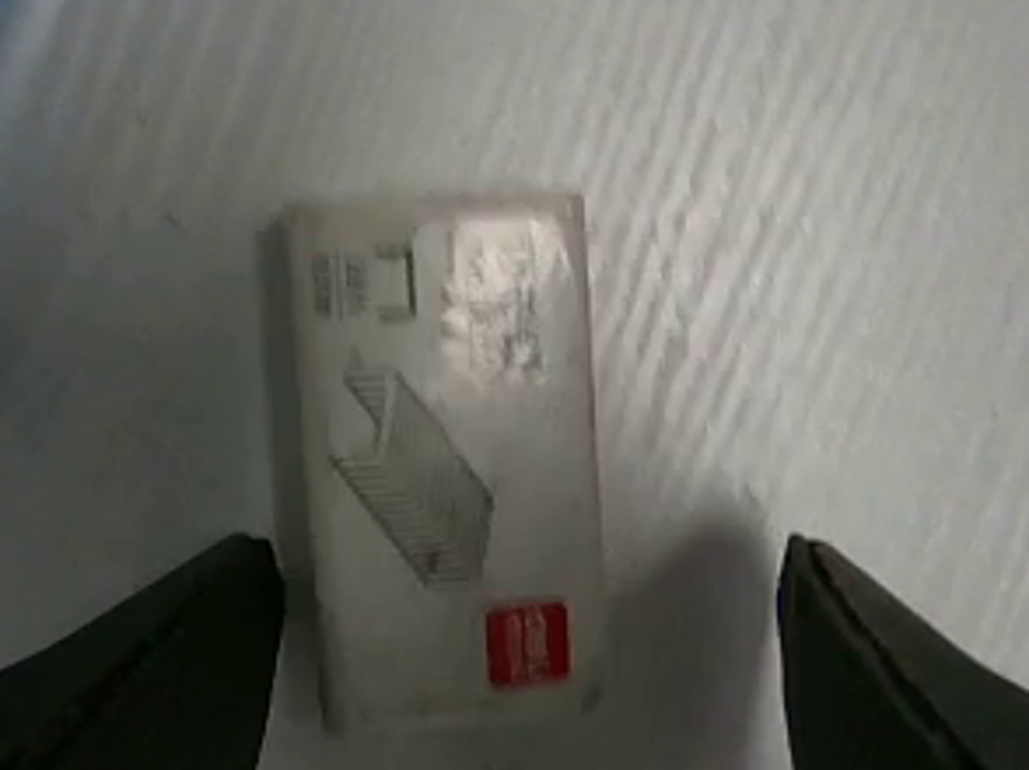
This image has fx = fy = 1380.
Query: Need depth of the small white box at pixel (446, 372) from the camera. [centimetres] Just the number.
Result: 13.7
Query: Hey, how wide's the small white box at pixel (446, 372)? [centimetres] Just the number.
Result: 3.0
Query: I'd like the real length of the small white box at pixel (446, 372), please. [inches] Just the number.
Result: 2.1
